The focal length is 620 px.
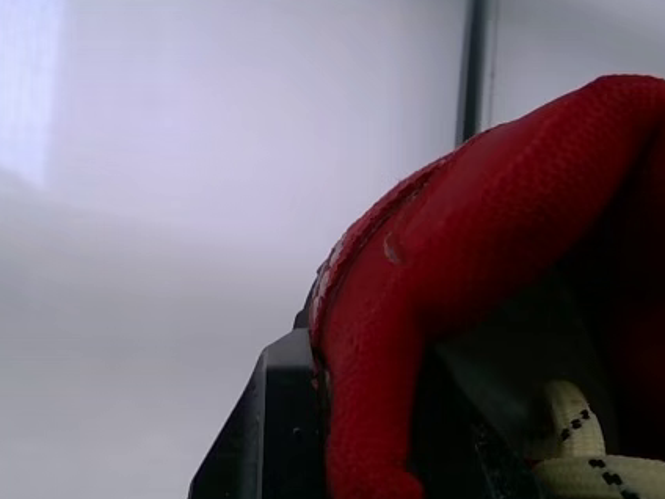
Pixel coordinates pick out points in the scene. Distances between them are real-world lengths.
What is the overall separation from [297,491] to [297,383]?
0.016 m

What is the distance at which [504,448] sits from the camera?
0.065 m

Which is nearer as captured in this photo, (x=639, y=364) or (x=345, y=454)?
(x=345, y=454)

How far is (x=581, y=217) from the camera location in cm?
6.5

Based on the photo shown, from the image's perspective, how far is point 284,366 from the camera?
7.5cm

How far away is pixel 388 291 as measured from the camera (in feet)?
0.221

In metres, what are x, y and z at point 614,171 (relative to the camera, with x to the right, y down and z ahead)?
(0.029, -0.008, 0.066)

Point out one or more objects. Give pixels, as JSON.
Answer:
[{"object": "held red shoe", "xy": [530, 313]}]

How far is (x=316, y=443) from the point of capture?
63 mm

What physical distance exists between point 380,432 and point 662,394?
0.148ft

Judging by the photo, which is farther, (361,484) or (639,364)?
(639,364)

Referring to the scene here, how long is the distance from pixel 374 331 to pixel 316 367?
0.49 inches

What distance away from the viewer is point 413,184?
0.085 m

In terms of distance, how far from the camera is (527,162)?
64 mm

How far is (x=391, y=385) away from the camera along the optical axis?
0.062 metres

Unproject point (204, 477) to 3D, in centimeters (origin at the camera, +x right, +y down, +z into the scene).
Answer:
(-1.3, 2.3, 6.1)
